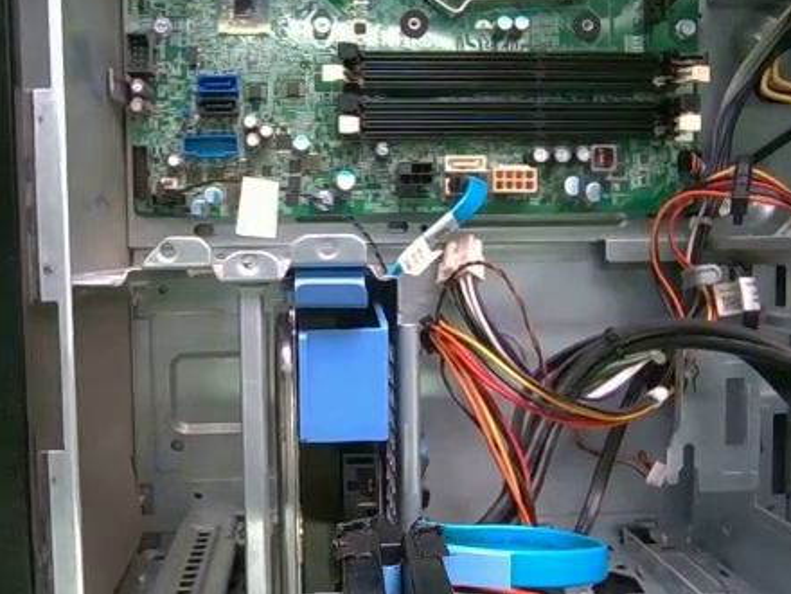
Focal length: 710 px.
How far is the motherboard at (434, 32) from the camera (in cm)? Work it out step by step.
Real span ~ 24.5 cm
Edge pixels: (126, 32), (698, 32)
Apparent span = 698 - 126 = 572 px
Depth = focal length * real span / apparent span = 710 * 24.5 / 572 = 30.4 cm
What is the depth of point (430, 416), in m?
0.323
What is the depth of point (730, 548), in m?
0.299
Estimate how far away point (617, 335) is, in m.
0.269
